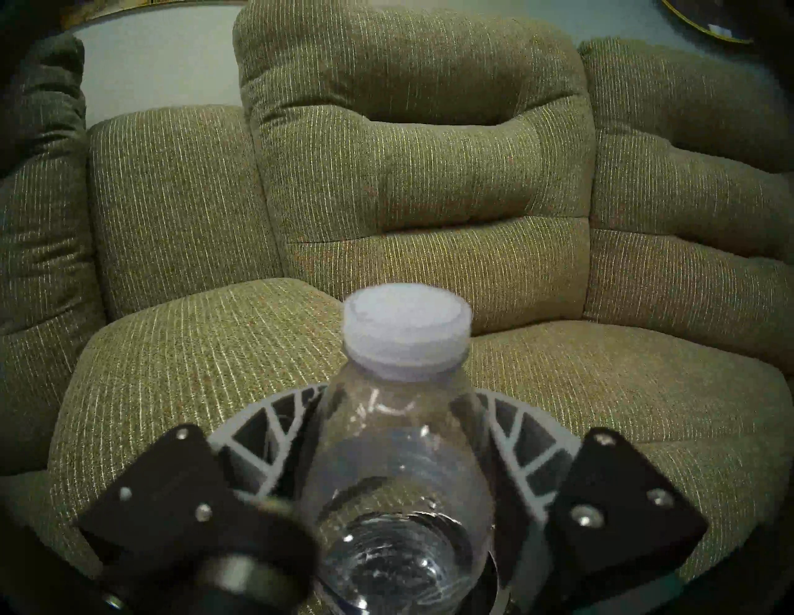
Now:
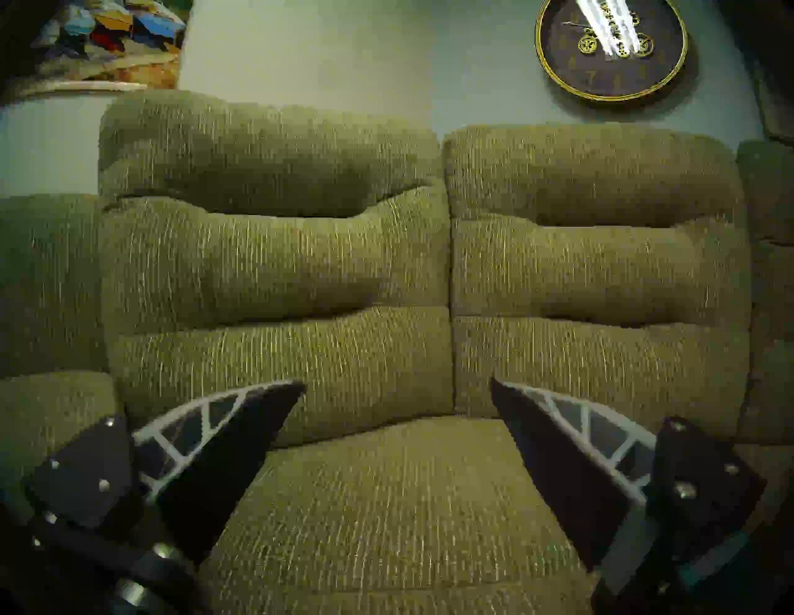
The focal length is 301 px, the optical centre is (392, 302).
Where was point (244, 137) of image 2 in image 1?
[405, 39]
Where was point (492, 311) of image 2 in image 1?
[633, 227]
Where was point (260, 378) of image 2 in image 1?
[437, 280]
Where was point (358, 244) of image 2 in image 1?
[518, 153]
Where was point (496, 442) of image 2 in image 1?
[633, 343]
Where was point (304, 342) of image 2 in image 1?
[469, 248]
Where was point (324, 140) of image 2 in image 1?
[481, 44]
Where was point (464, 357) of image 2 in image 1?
[601, 268]
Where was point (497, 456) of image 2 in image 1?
[638, 354]
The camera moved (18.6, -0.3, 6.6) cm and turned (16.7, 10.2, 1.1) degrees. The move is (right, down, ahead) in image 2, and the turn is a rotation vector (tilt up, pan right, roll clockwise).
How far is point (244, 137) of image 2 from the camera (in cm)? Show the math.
Match in image 1: (405, 39)
Lens distortion: too large to triangulate
Depth ~ 49.4 cm
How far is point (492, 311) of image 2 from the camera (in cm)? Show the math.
Match in image 1: (633, 227)
Lens distortion: too large to triangulate
Depth ~ 59.2 cm
